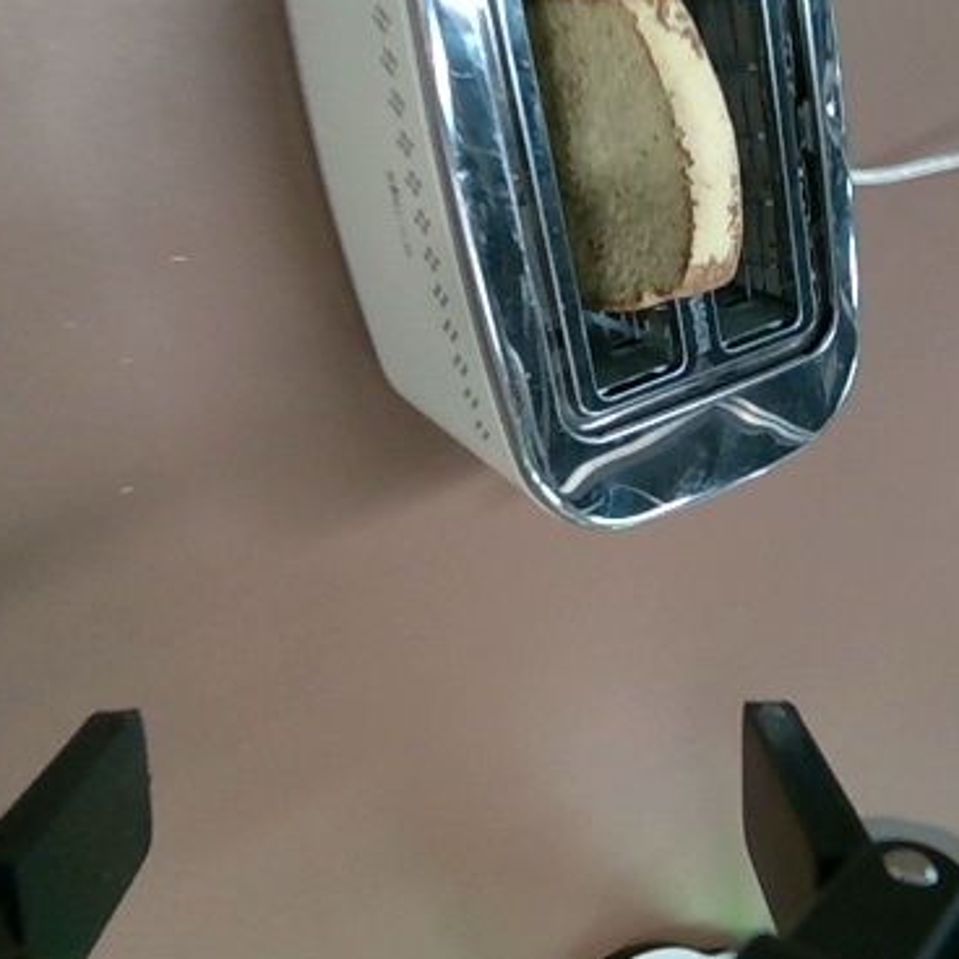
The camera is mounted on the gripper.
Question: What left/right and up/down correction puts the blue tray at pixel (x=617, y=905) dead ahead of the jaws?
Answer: I can't see the blue tray here.

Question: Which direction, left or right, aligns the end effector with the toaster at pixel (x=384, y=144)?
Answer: left

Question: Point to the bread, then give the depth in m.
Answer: (x=637, y=142), 0.304 meters

